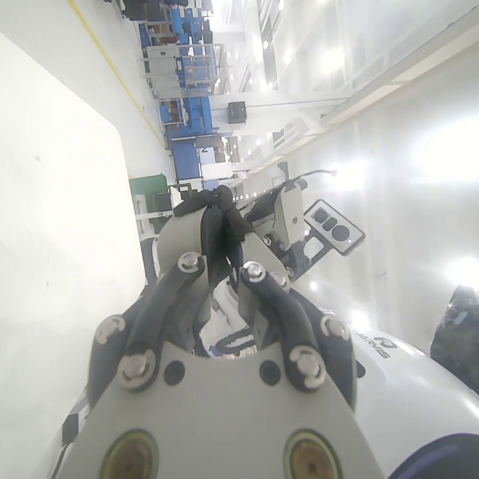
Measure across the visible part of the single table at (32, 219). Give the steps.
Real span ≈ 61.2 cm
Endpoints: (32, 59), (32, 471)
Span in the image = 471 − 59 = 412 px
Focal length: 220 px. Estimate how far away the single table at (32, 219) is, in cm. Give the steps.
Depth = focal length × real span / span in the image = 220 × 61.2 / 412 = 32.7 cm
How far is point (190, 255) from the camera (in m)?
0.096
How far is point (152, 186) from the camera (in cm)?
262.6
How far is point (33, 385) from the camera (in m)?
0.301
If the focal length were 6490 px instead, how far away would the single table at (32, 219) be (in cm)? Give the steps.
Depth = focal length × real span / span in the image = 6490 × 61.2 / 412 = 964.0 cm
